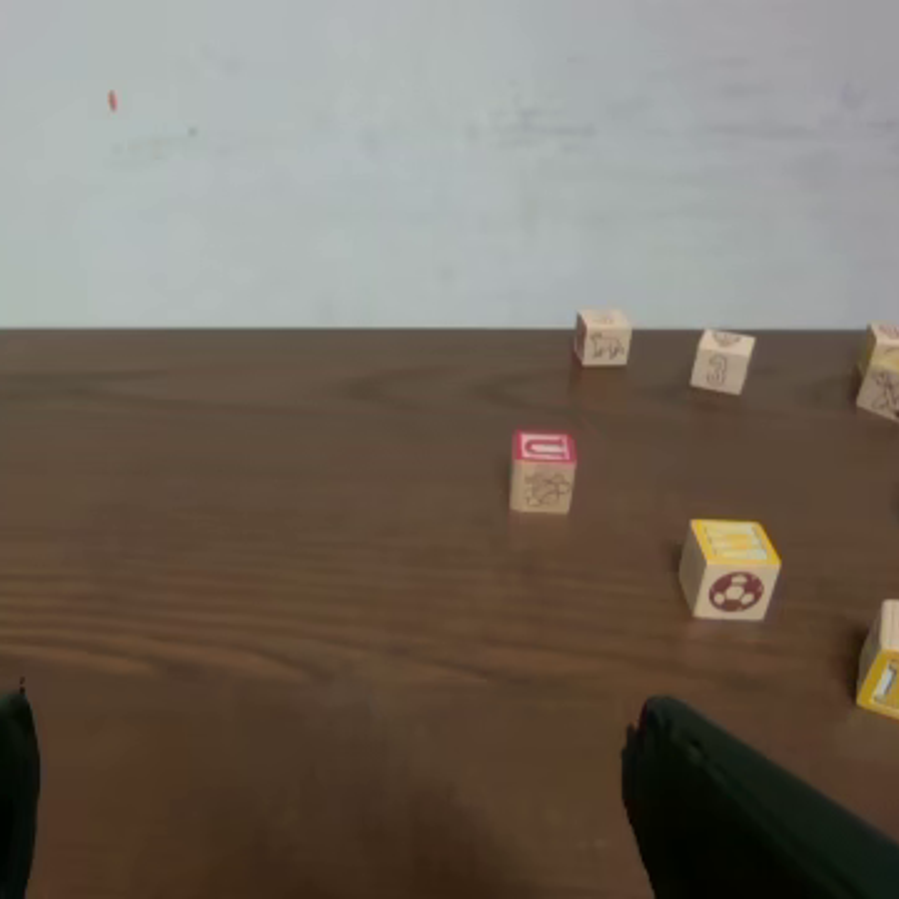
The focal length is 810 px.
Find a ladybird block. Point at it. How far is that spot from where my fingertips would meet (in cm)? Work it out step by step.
Where the fingertips would meet: pixel (325, 738), depth ≈ 9.5 cm
Ladybird block: pixel (730, 570), depth ≈ 32.9 cm
Ahead = object depth - fingertip depth = 32.9 - 9.5 = 23.4 cm
Right of the fingertips ≈ 16.2 cm
Down from the fingertips ≈ 1.5 cm
Distance = √(ahead² + right² + down²) = √(23.4² + 16.2² + 1.5²) = 28.5 cm
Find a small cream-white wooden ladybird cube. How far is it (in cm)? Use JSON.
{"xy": [722, 348], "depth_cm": 49.6}
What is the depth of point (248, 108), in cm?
54.4
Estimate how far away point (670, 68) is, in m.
0.509
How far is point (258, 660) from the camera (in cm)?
33.4
